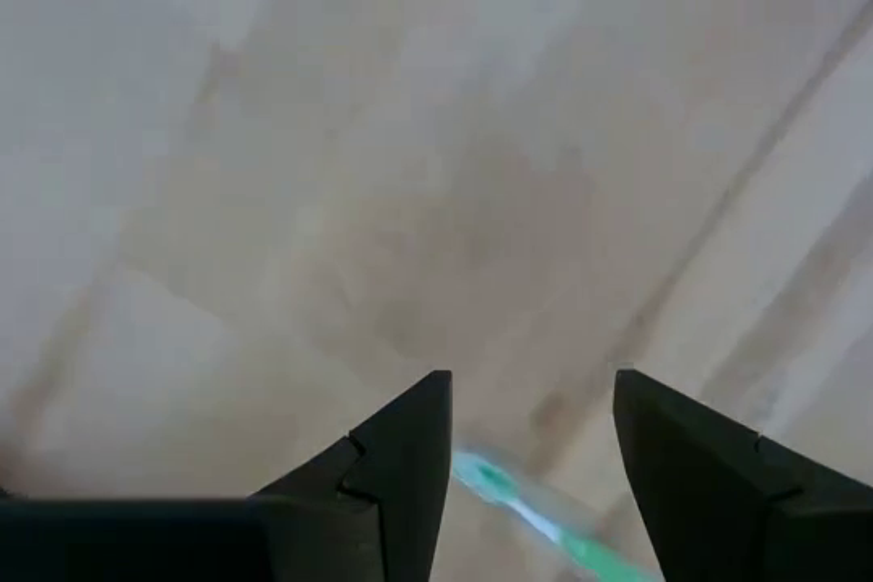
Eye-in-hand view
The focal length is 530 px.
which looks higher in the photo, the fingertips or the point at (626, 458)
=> The fingertips.
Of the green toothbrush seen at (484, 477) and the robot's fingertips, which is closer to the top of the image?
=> The robot's fingertips.
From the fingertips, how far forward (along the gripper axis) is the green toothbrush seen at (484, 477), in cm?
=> 9.7
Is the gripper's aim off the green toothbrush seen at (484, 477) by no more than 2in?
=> No.
